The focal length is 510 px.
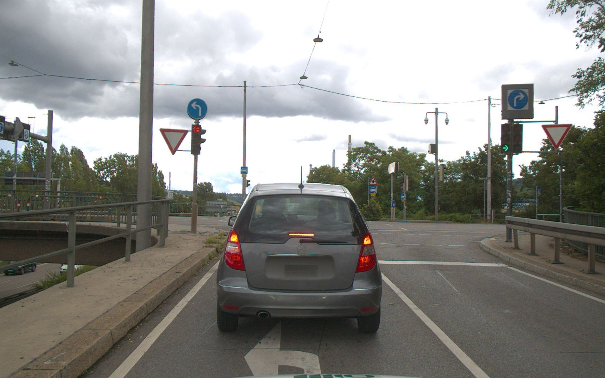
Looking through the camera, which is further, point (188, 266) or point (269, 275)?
point (188, 266)

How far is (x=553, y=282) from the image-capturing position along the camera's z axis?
8869 millimetres

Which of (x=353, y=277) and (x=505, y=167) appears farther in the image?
(x=505, y=167)

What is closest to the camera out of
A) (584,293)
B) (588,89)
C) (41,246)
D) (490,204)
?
(584,293)

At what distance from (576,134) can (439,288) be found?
11.5 meters

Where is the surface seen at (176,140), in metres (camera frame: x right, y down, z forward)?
(-3.86, -1.28, 14.99)

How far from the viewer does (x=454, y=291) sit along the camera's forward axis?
7.89 meters

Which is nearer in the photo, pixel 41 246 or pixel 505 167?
pixel 41 246

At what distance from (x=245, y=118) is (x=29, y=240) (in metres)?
29.9

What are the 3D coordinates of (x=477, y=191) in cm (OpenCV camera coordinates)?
(1622, 55, 4859)

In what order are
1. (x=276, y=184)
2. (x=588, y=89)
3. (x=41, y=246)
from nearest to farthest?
(x=276, y=184), (x=41, y=246), (x=588, y=89)

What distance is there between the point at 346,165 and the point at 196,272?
67134 mm

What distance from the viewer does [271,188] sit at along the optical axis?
530 centimetres

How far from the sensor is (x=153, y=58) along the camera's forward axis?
11.6 metres

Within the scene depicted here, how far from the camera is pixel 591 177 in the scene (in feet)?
57.8

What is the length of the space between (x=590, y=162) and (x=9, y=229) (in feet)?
60.5

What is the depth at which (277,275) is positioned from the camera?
504 centimetres

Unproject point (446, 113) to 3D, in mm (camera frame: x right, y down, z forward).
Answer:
(8043, -3993, 29511)

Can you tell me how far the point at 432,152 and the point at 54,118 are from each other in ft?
99.2

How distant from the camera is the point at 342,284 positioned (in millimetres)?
5035

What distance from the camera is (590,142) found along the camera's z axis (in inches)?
570

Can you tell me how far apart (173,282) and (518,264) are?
7.62 metres

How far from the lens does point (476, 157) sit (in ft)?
168
